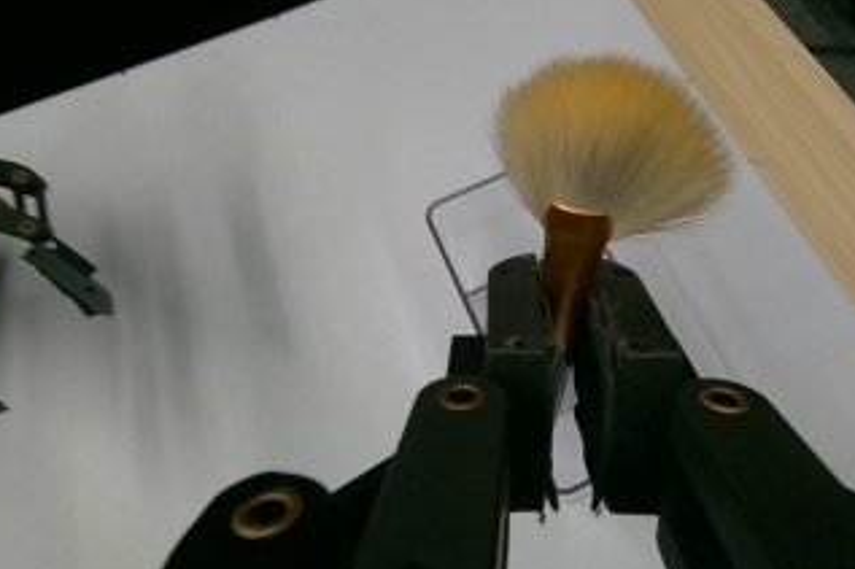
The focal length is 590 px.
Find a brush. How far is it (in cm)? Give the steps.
Pixel: (610, 155)
Opposite edges: (536, 213), (723, 153)
Apparent size = sqrt((723 - 536)^2 + (213 - 153)^2) = 196 px
Real size: about 2.8 cm
Depth = focal length * real size / apparent size = 590 * 2.8 / 196 = 8.4 cm
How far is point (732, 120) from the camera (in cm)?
40.5
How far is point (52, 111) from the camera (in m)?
0.434
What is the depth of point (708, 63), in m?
0.425
